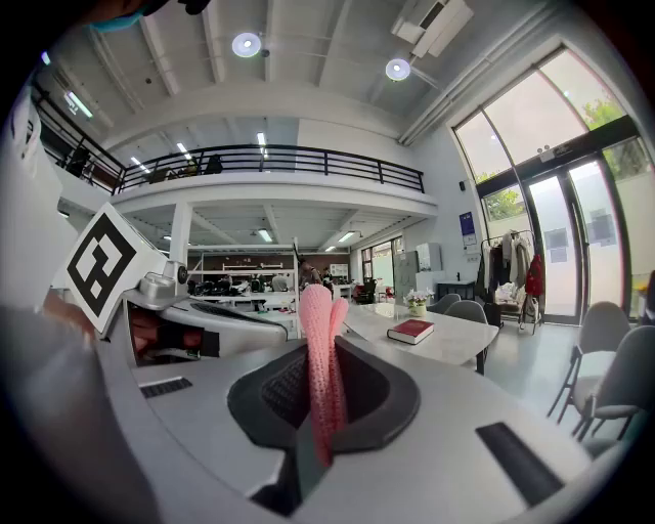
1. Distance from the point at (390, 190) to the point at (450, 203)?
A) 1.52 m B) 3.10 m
A
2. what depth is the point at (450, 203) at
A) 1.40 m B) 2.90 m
B
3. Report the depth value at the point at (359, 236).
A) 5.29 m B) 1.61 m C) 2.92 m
A
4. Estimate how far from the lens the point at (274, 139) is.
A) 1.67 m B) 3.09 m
B
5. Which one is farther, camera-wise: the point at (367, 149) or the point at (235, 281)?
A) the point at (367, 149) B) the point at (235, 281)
A
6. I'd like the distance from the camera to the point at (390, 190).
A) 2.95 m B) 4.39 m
A
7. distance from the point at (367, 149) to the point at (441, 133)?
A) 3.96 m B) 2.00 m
B
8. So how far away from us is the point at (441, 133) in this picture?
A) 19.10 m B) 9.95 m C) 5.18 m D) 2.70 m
D
